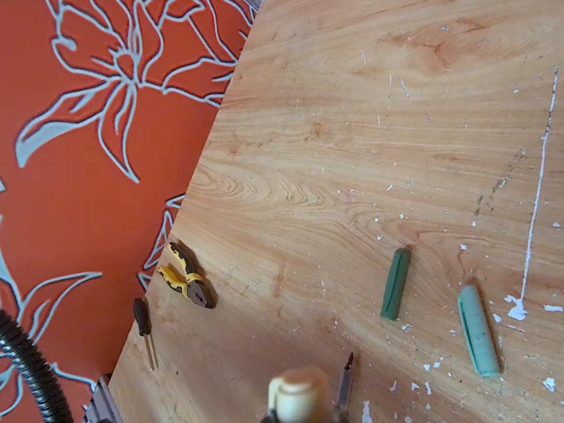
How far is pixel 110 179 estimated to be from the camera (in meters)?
0.663

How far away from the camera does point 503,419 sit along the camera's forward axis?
231 millimetres

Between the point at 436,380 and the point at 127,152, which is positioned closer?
the point at 436,380

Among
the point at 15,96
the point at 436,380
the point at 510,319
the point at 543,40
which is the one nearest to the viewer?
the point at 510,319

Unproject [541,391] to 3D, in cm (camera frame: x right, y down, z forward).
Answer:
(16.1, 10.5, 22.1)

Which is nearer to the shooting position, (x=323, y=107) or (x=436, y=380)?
(x=436, y=380)

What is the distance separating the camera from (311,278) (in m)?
0.395

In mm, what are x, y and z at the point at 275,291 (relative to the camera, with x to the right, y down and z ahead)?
(-6, 86, 430)

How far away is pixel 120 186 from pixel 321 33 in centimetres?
41.3

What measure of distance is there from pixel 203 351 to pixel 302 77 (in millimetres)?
374

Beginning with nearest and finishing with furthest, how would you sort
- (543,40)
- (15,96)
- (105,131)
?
(543,40)
(15,96)
(105,131)

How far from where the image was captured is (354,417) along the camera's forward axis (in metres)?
0.307

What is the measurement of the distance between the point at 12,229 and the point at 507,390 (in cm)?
66.3

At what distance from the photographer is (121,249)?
0.692 meters

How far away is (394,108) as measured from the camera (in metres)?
0.387

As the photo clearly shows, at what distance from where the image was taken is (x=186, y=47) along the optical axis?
704 mm

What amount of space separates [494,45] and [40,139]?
618 mm

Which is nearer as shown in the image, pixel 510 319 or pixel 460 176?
pixel 510 319

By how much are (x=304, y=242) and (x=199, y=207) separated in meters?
0.270

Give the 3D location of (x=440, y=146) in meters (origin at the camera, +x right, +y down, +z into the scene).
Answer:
(0.143, -0.054, 0.331)

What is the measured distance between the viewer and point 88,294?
2.199 feet

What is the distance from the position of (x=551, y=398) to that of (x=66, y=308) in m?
0.684

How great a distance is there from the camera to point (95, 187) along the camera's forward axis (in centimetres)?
65.2
